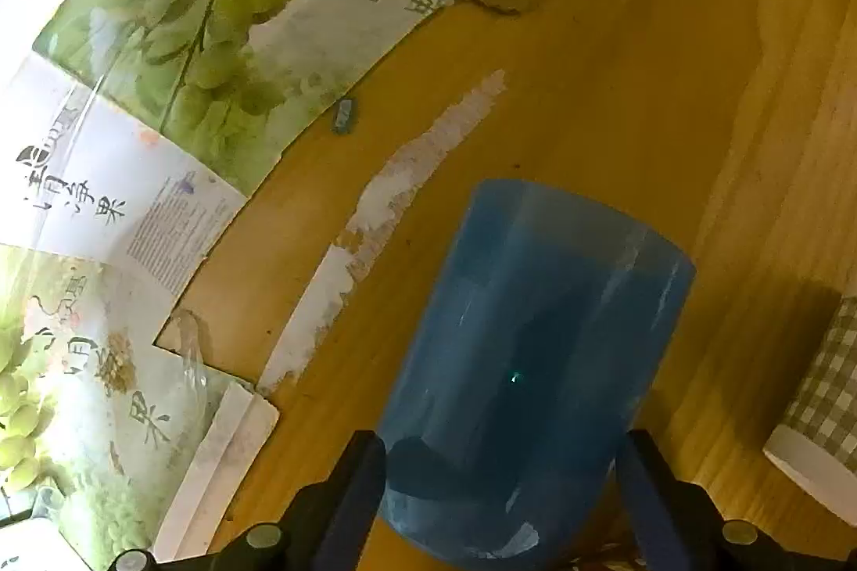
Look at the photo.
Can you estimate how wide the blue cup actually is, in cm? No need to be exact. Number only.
6
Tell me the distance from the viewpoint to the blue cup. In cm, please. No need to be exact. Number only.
11
